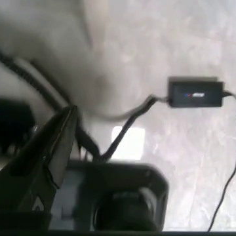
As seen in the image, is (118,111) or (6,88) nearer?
(6,88)

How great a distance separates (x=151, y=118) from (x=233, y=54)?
39.4cm

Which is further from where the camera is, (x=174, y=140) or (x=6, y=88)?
(x=174, y=140)

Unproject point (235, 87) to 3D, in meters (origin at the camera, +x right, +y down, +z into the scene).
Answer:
(0.452, -0.118, 0.772)

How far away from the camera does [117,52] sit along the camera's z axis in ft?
2.412

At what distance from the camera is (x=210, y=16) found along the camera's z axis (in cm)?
72.6

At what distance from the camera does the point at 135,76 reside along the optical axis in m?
0.754

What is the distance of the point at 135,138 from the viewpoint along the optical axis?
0.795 metres

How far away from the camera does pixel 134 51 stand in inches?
29.07

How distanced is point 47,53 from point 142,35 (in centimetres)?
32.1

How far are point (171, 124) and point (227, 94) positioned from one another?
24.6 cm

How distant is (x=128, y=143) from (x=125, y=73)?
257 millimetres

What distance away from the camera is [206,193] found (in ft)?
2.771

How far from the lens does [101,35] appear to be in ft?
2.364

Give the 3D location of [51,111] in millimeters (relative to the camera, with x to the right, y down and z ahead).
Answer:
(-151, -15, 517)

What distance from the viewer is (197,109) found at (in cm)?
78.1

